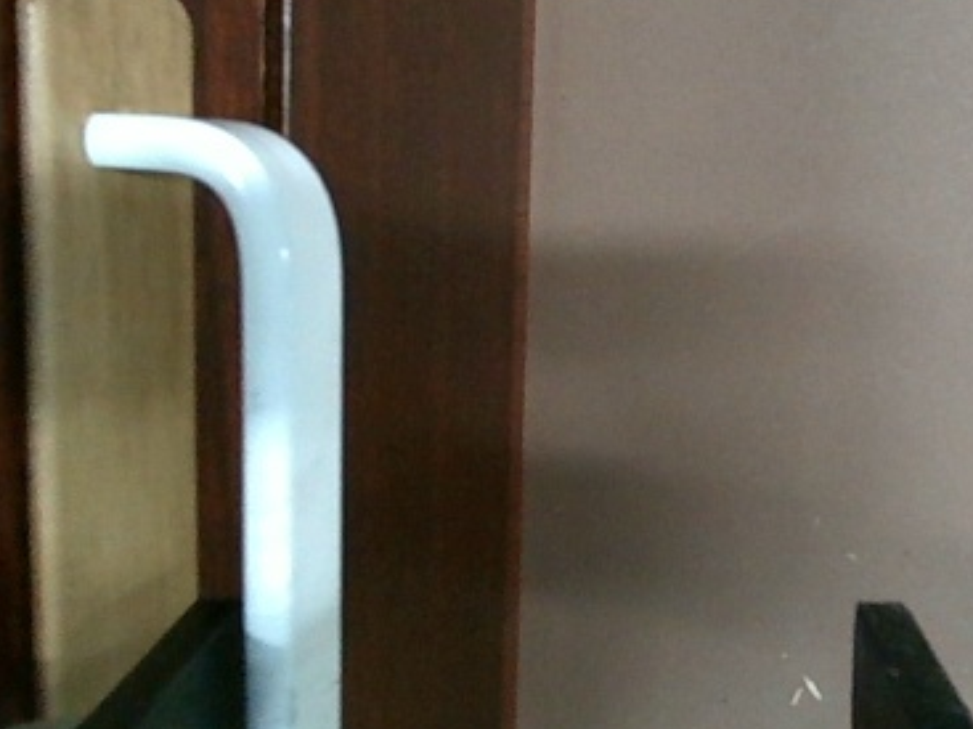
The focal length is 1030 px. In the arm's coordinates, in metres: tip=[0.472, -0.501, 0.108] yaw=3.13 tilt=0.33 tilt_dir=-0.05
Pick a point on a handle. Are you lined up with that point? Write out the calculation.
Handle: pixel (269, 184)
Spot straight below the gripper: (716, 468)
Offset right in the picture ≈ -0.022 m
Offset up in the picture ≈ 0.077 m
Picture right, in the arm's axes = (cos(yaw), sin(yaw)) = (cos(3.13), sin(3.13)) = (-1.000, 0.012)
Picture up, in the arm's axes = (-sin(yaw), cos(yaw)) = (-0.012, -1.000)
Move = offset right × picture right + offset up × picture up = -0.022 × (-1.000, 0.012) + 0.077 × (-0.012, -1.000) = (0.021, -0.077) m
New position = tip + move = (0.472, -0.501) + (0.021, -0.077) = (0.493, -0.578) m
Distance to move = √(0.021² + (-0.077)²) = 0.080 m
Lined up (within 0.02 m)? 0.080 ≥ 0.02, so no
